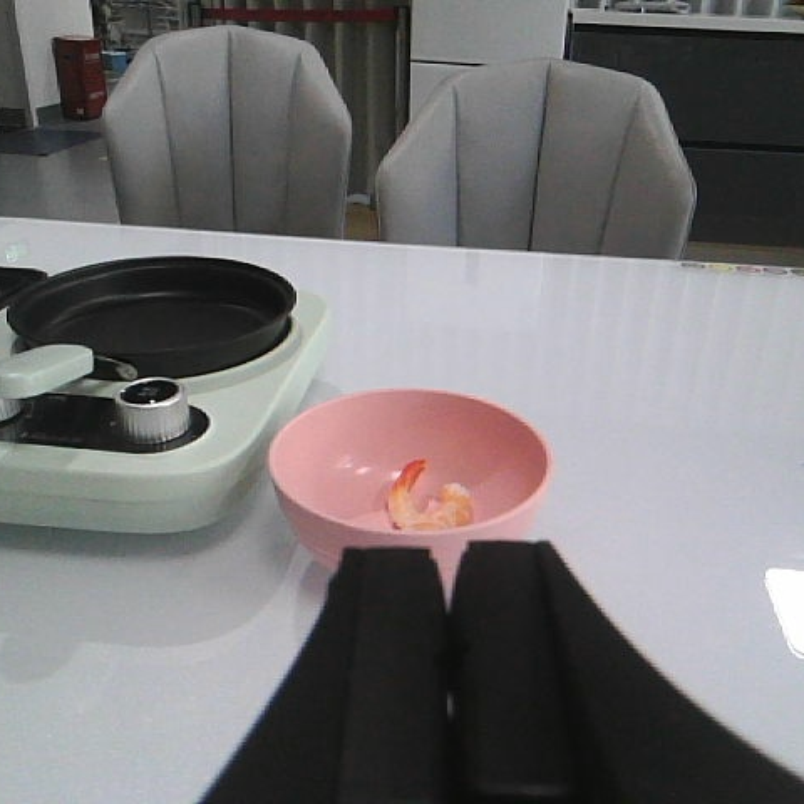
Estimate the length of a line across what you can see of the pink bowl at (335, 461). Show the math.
Actual size ≈ 12.2 cm
Opposite edges: (269, 459), (538, 505)
Size in pixels = sqrt((538 - 269)^2 + (505 - 459)^2) = 273 px
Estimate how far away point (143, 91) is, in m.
1.64
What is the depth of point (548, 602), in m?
0.10
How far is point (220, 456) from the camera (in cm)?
37.8
